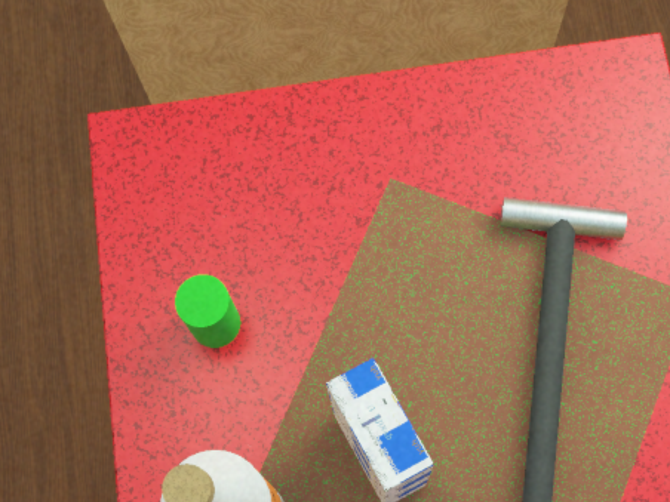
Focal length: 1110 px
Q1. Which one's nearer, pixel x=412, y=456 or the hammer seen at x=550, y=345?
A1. Pixel x=412, y=456, it seems.

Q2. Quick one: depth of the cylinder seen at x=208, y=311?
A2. That's 0.932 metres.

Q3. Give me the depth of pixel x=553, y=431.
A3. Roughly 0.947 metres from the viewpoint.

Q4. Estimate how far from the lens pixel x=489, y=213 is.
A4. It's about 1.033 metres away.

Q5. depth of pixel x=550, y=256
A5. 0.995 metres.

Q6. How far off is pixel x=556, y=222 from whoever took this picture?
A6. Around 1.003 metres.

